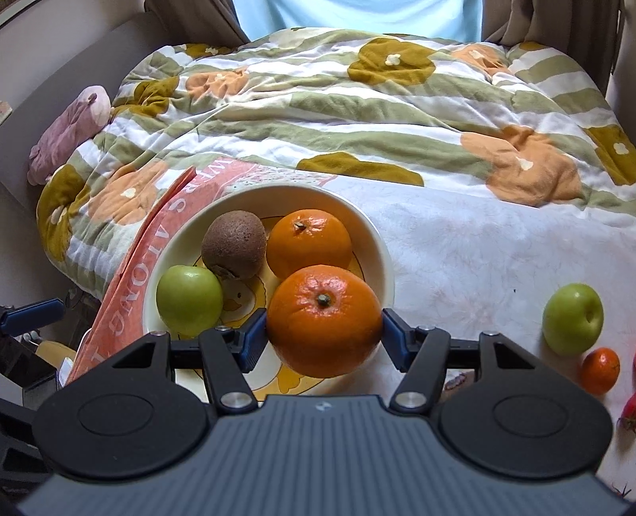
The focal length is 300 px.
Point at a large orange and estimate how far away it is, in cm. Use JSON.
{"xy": [323, 314], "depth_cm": 11.6}
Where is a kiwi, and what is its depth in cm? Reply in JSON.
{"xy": [235, 241], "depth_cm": 22.1}
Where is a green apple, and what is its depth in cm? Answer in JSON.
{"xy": [189, 298], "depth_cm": 19.6}
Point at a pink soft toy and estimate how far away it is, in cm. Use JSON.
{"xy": [87, 115], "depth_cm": 68.1}
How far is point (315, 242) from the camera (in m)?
0.198
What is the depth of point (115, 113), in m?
0.795
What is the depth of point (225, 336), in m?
0.099
